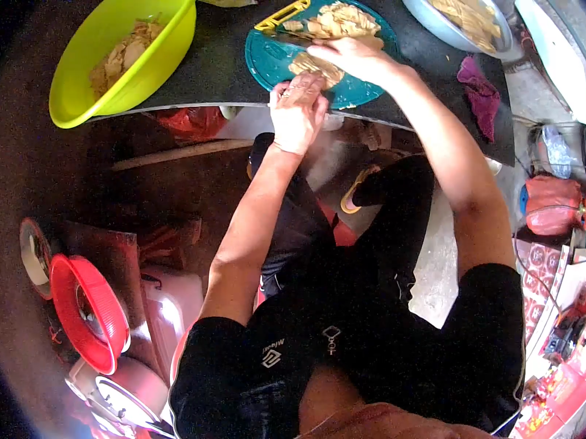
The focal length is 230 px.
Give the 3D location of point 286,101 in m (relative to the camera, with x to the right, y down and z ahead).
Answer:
(-0.013, -0.183, 0.318)

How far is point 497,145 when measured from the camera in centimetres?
33.0

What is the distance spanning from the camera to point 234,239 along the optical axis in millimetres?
339

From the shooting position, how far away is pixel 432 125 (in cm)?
21.7

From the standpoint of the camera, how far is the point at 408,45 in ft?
1.079

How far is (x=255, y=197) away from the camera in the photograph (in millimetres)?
347

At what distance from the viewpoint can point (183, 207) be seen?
0.870 m

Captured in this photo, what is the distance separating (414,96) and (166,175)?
0.891 meters

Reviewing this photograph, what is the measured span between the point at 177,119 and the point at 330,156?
2.192ft

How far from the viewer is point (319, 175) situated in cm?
100.2

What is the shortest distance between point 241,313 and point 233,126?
672 mm

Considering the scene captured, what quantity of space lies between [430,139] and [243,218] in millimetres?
290

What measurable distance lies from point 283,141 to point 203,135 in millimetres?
517

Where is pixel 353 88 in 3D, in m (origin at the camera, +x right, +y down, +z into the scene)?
(0.100, -0.228, 0.332)

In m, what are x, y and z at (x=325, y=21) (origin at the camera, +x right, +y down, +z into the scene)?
(0.053, -0.376, 0.299)

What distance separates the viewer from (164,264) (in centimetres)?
80.1

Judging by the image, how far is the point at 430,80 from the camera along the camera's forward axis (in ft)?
1.080
